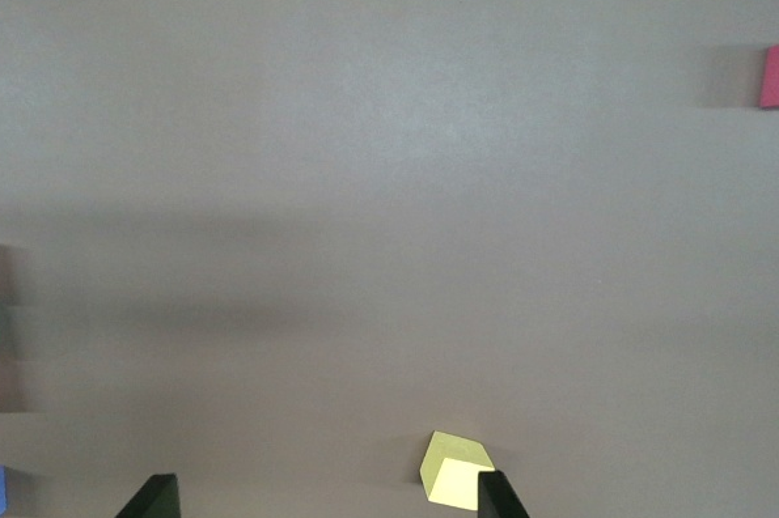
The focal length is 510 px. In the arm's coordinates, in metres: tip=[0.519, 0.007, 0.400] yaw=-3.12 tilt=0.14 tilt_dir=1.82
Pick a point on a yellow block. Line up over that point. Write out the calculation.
Yellow block: at (454, 463)
Going straight down, the gripper lands at: (337, 257)
Offset right in the picture: about 0.126 m
Offset up in the picture: about -0.228 m
Picture right, in the arm's axes = (cos(yaw), sin(yaw)) = (cos(-3.12), sin(-3.12)) = (-1.000, -0.022)
Picture up, in the arm's axes = (-sin(yaw), cos(yaw)) = (0.022, -1.000)
Move = offset right * picture right + offset up * picture up = 0.126 * (-1.000, -0.022) + (-0.228) * (0.022, -1.000) = (-0.131, 0.225) m
Target = tip + move = (0.519, 0.007) + (-0.131, 0.225) = (0.388, 0.232) m
Length of the move = sqrt((-0.131)^2 + 0.225^2) = 0.260 m
Lined up before the move (within 0.02 m)? 0.260 >= 0.02, so no
